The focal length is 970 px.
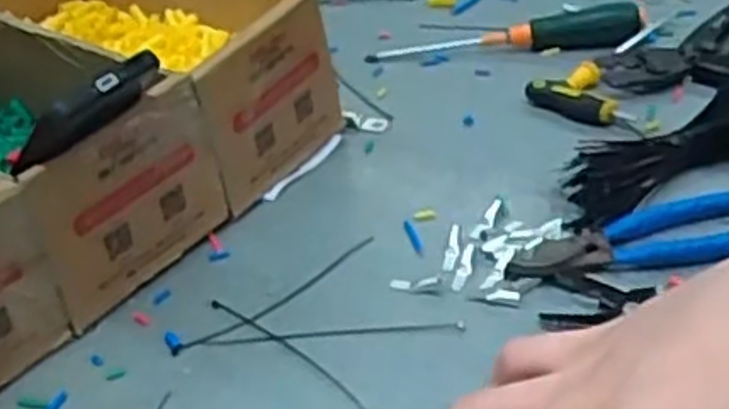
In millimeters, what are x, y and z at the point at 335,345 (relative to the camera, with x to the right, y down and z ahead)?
(-16, 78, 542)

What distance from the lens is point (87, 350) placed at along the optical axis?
56.5 cm

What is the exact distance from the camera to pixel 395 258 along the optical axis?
1.958 feet

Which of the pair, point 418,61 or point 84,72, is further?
point 418,61

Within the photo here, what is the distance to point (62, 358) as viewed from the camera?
562 millimetres

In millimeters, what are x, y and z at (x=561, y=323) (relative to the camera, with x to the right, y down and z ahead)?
(108, 65, 531)

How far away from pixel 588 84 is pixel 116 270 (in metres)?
0.381

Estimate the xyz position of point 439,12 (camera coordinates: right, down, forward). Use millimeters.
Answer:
(69, -178, 895)

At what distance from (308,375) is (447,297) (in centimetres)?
9.5

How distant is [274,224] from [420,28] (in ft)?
1.011

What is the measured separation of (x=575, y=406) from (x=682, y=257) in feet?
0.867

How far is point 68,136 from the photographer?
0.516m

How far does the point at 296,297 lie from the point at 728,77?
1.243 ft

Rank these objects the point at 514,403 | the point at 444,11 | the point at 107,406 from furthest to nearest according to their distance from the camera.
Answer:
1. the point at 444,11
2. the point at 107,406
3. the point at 514,403

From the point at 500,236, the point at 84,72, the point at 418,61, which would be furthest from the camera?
the point at 418,61

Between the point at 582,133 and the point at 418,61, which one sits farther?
the point at 418,61

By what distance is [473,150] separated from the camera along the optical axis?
0.689 metres

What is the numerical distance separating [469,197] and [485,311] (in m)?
0.110

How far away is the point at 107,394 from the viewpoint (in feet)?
1.756

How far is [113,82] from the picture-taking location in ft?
1.659

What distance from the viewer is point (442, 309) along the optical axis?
1.829 ft

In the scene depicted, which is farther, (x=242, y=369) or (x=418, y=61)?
(x=418, y=61)

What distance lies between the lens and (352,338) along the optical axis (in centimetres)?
54.6
